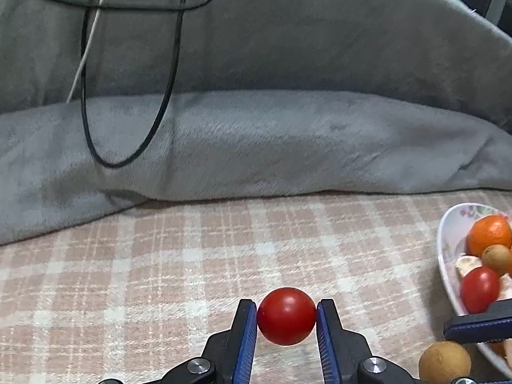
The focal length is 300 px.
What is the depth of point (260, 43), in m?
0.20
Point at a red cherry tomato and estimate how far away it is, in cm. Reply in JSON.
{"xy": [286, 312], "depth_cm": 11.9}
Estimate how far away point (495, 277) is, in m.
0.17
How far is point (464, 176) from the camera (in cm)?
31.1
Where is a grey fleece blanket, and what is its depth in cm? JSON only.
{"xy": [313, 19], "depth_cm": 19.2}
